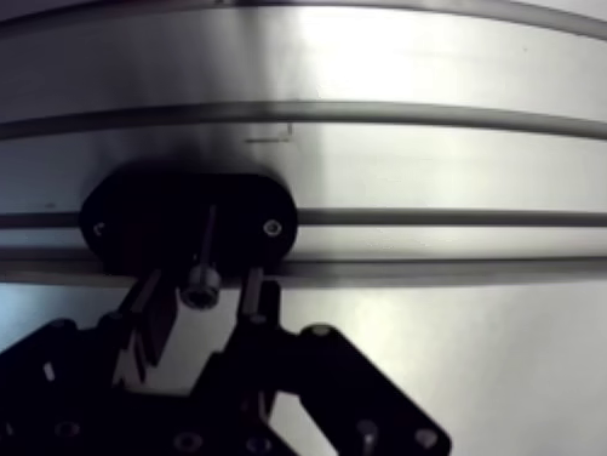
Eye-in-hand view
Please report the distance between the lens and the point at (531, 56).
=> About 178 mm.
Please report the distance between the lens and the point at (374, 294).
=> About 223 mm.
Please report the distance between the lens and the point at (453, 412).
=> About 270 mm.
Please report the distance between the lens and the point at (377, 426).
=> About 92 mm.
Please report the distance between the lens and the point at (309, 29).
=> About 175 mm.
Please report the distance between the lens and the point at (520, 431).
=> About 284 mm.
